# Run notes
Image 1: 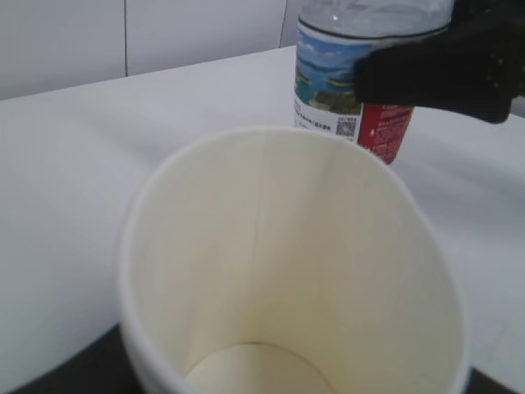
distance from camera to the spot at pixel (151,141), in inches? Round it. 13in
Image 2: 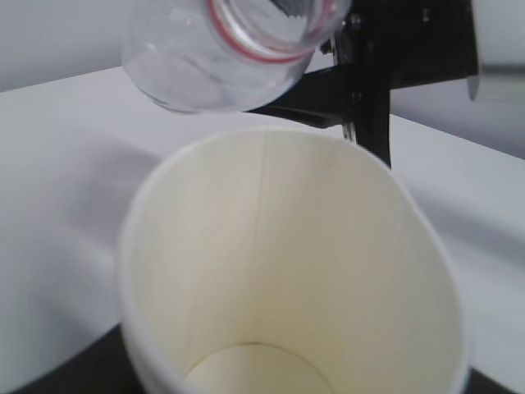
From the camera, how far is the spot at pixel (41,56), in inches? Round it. 17in
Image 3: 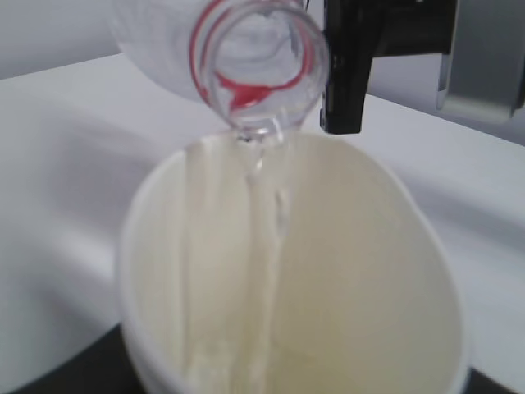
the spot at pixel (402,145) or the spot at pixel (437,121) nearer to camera the spot at pixel (402,145)
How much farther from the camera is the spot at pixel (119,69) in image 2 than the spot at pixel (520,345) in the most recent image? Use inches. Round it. 11in
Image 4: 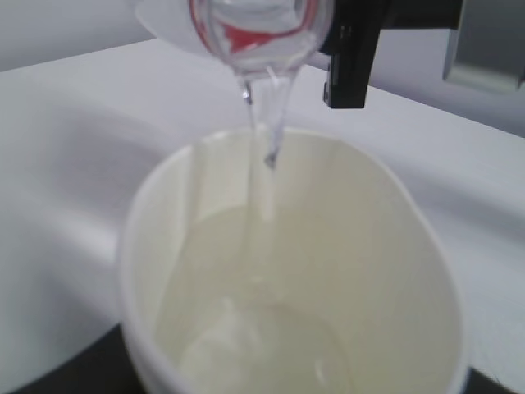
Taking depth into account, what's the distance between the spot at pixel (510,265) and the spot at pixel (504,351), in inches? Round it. 4in
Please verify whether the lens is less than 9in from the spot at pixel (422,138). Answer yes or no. no
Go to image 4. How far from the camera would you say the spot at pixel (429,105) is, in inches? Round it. 24in
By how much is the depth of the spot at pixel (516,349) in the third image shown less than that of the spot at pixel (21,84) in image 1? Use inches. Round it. 5in
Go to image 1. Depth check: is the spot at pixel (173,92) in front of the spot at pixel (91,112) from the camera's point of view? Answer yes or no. no
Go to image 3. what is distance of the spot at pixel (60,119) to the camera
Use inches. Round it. 14in
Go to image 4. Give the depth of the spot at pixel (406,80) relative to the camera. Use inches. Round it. 24in
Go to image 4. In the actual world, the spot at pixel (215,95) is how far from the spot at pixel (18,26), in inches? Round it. 8in
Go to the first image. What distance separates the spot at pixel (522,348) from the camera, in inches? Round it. 8in
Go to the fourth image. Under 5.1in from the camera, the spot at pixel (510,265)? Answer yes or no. no
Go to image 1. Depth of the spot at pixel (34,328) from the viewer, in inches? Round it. 7in
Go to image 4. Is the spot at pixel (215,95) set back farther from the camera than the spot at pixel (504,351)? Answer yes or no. yes
